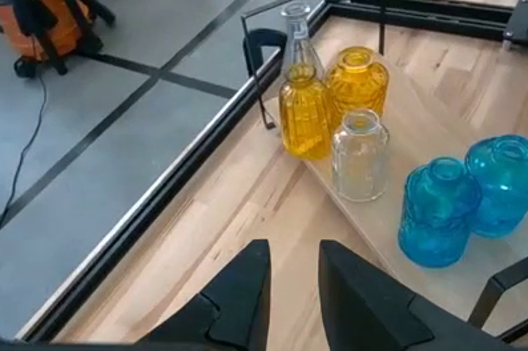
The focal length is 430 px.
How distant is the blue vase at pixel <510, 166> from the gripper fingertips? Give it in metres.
0.324
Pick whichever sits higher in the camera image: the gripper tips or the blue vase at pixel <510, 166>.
the blue vase at pixel <510, 166>
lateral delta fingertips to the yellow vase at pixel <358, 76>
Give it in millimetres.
right by 98
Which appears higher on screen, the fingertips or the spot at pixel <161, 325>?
the fingertips
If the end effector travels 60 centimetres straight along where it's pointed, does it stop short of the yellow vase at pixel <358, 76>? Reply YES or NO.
NO
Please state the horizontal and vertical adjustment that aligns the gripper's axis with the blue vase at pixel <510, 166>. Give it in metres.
right by 0.200, down by 0.054
